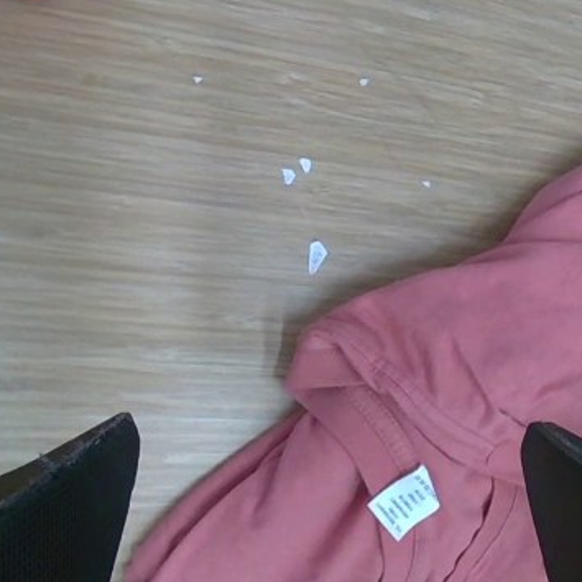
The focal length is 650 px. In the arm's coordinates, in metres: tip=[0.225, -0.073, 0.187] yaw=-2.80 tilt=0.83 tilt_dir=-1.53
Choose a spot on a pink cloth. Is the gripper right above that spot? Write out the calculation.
Pink cloth: at (576, 324)
Spot straight below the gripper: (227, 358)
Offset right in the picture ~ 0.166 m
Offset up in the picture ~ 0.016 m
Picture right, in the arm's axes = (cos(yaw), sin(yaw)) = (cos(-2.80), sin(-2.80)) = (-0.942, -0.335)
Picture up, in the arm's axes = (-sin(yaw), cos(yaw)) = (0.335, -0.942)
Move = offset right * picture right + offset up * picture up = 0.166 * (-0.942, -0.335) + 0.016 * (0.335, -0.942) = (-0.151, -0.071) m
Target = tip + move = (0.225, -0.073) + (-0.151, -0.071) = (0.074, -0.144) m
Distance to move = sqrt((-0.151)**2 + (-0.071)**2) = 0.167 m
Lined up (within 0.02 m)? 0.167 >= 0.02, so no
